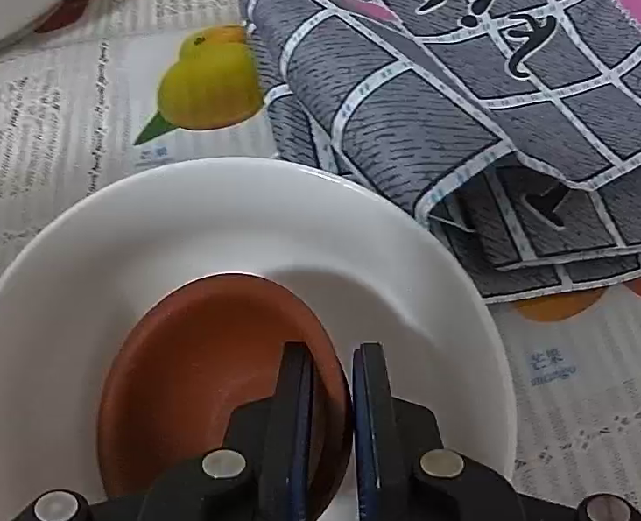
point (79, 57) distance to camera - 24.6 centimeters
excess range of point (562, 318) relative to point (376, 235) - 4.6 centimeters
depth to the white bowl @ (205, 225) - 13.8 centimeters
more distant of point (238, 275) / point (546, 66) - point (546, 66)
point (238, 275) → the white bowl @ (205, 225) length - 1.7 centimeters
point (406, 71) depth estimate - 14.4 centimeters
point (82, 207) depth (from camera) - 12.7 centimeters
